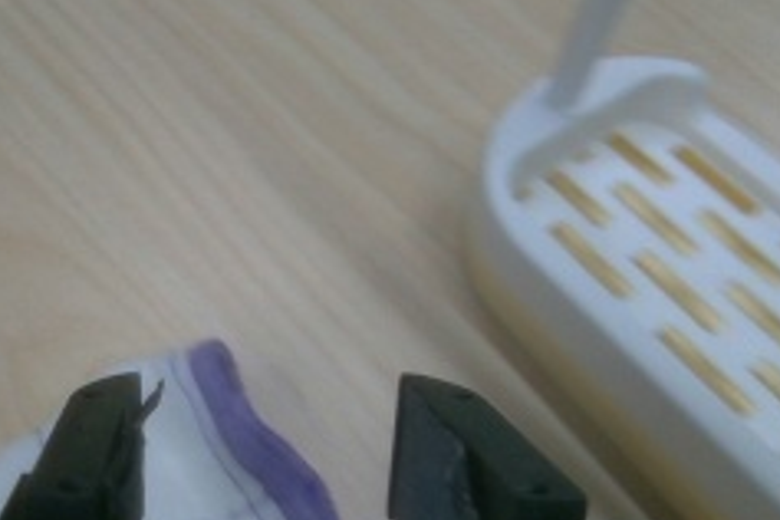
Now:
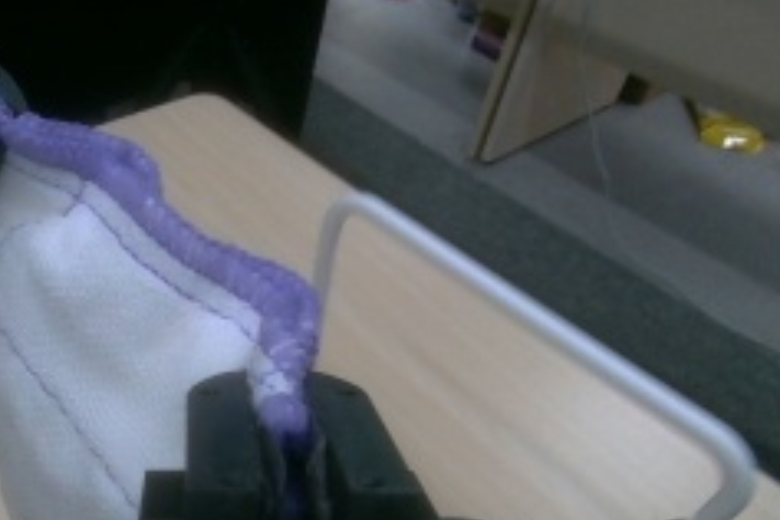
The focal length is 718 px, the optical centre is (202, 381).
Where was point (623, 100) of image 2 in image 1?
out of view
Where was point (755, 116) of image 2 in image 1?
out of view
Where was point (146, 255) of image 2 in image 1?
moved
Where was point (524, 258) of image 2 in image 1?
out of view
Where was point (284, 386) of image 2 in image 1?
moved
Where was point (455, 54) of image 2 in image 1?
out of view
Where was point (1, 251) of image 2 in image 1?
moved
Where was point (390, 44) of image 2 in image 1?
out of view
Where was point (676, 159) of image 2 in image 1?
out of view
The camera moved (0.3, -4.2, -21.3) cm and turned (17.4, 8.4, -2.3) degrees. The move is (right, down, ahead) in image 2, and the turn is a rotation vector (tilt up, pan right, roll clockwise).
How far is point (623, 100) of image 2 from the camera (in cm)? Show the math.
Same point in image 1: out of view, so can't triangulate
Depth by eye ≈ 194.7 cm
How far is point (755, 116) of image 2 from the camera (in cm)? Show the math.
Same point in image 1: out of view, so can't triangulate
Depth by eye ≈ 128.6 cm
